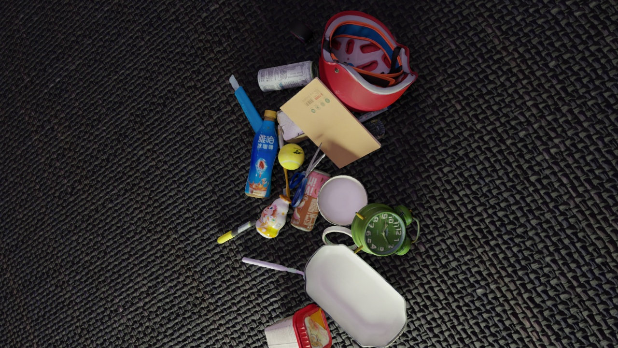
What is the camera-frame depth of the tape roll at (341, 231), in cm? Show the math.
Edge pixels: (321, 238), (357, 246)
Actual size across the line of sight ≈ 8.5 cm
Size in pixels = √((357 − 321)² + (246 − 238)²) = 37 px
Focal length ≈ 440 px
Distance = focal length × actual size / size in pixels = 440 × 8.5 / 37 = 101.1 cm
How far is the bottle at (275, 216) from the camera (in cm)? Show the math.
Edge pixels: (285, 196), (262, 235)
Actual size across the line of sight ≈ 11.4 cm
Size in pixels = √((285 − 262)² + (235 − 196)²) = 45 px
Distance = focal length × actual size / size in pixels = 440 × 11.4 / 45 = 111.5 cm
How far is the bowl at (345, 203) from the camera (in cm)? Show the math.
Edge pixels: (316, 200), (368, 200)
Actual size across the line of sight ≈ 11.9 cm
Size in pixels = 368 − 316 = 52 px
Distance = focal length × actual size / size in pixels = 440 × 11.9 / 52 = 100.7 cm
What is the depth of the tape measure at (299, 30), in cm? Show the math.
Edge pixels: (293, 23), (310, 39)
Actual size across the line of sight ≈ 5.7 cm
Size in pixels = √((310 − 293)² + (39 − 23)²) = 23 px
Distance = focal length × actual size / size in pixels = 440 × 5.7 / 23 = 109.0 cm
